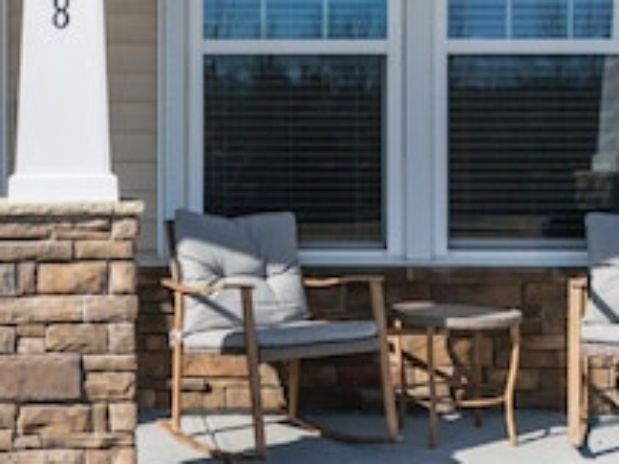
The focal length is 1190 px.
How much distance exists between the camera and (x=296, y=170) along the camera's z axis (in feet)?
15.6

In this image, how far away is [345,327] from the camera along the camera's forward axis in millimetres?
4212

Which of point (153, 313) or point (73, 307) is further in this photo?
point (153, 313)

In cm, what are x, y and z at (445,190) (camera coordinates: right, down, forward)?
(52, -17, 481)

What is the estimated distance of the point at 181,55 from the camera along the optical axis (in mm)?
4559

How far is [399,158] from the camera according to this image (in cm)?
477

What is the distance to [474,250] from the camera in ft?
15.9

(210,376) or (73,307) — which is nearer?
(73,307)

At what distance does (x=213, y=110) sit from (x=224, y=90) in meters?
0.09

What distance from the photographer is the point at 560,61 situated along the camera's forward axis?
16.0 ft

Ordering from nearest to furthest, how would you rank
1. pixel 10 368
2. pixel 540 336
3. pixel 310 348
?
pixel 10 368 < pixel 310 348 < pixel 540 336

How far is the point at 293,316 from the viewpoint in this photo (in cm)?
446

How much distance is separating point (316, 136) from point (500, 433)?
129 cm

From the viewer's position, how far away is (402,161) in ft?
15.6

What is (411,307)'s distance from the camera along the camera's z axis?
456cm

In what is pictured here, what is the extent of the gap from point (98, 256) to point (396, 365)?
1801 mm

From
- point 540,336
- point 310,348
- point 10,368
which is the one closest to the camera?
point 10,368

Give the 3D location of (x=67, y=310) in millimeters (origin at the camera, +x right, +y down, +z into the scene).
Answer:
(-649, 214, 3166)

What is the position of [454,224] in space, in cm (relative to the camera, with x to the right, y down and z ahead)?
(55, -3, 485)

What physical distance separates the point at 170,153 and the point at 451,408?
57.5 inches

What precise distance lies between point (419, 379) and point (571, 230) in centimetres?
84

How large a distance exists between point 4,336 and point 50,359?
0.14 m

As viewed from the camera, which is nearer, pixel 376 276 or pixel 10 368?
pixel 10 368
